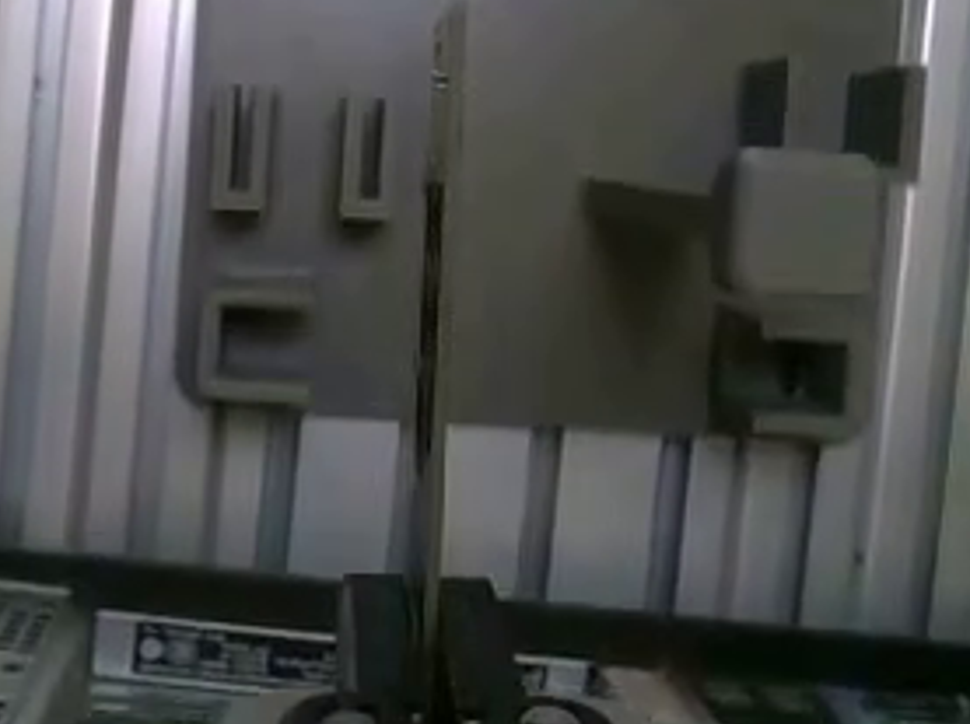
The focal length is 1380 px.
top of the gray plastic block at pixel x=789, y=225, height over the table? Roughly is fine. 6 inches
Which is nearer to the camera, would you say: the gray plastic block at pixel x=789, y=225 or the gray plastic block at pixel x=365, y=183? the gray plastic block at pixel x=789, y=225
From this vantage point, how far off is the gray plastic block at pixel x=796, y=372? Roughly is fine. 15 inches
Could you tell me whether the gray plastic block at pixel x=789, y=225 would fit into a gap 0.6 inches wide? no
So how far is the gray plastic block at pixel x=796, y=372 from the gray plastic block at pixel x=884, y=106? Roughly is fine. 3 inches
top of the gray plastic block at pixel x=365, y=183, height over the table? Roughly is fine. 1 inch
